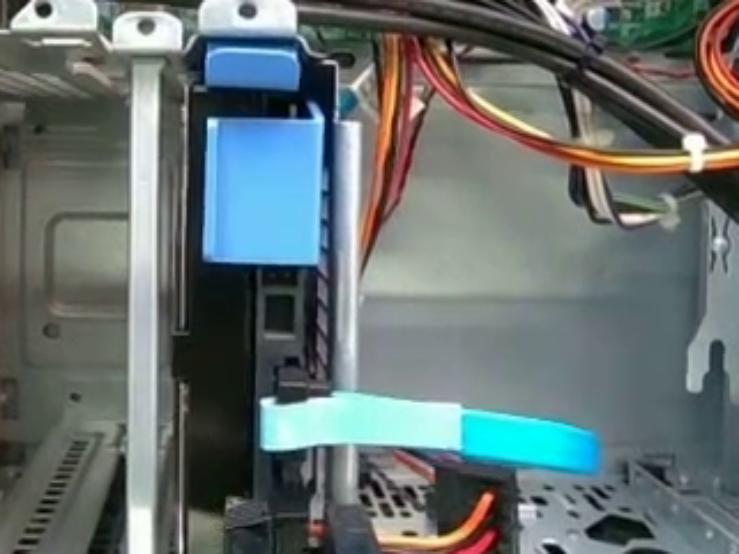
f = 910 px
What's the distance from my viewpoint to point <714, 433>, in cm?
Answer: About 34.9 cm.
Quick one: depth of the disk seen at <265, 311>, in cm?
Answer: About 16.9 cm.
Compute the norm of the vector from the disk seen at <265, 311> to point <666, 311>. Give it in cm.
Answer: About 21.4 cm.
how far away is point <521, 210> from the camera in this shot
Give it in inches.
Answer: About 13.0 in.
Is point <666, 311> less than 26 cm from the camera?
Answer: No.
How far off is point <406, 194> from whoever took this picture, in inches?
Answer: About 12.7 in.
